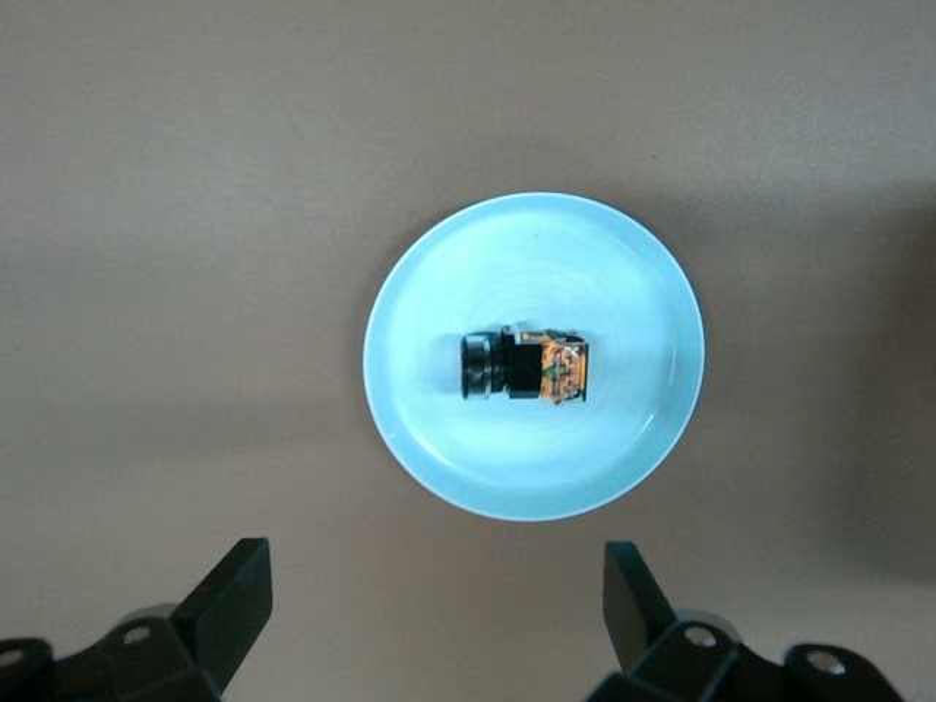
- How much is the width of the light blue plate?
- About 18.6cm.
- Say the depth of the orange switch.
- Approximately 29.6cm.
